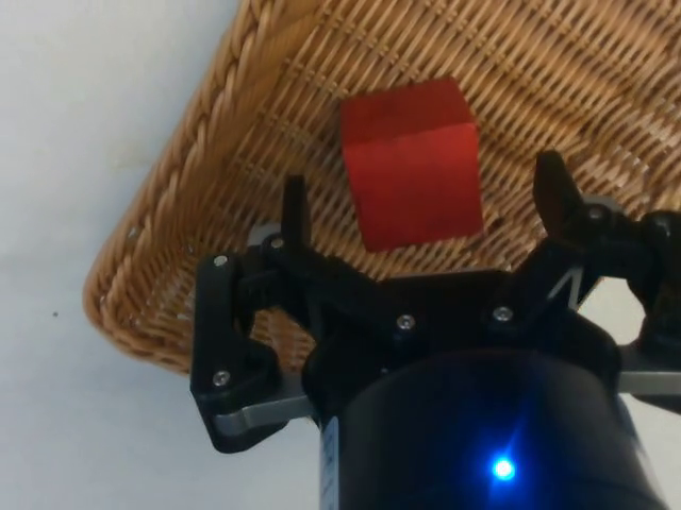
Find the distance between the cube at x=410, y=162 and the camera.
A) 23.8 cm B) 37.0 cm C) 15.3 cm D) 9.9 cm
A
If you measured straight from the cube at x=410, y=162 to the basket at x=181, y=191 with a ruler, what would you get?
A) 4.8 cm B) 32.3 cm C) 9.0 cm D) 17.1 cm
C
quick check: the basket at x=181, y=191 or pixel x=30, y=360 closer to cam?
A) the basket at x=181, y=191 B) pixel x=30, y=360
A
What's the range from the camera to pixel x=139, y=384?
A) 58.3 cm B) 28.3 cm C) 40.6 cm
C
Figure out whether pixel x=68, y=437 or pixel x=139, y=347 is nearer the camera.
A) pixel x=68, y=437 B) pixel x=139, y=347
B
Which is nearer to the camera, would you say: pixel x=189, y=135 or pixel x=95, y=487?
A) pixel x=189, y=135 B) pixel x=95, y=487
A
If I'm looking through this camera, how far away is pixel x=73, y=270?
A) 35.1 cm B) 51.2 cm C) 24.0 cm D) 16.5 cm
A
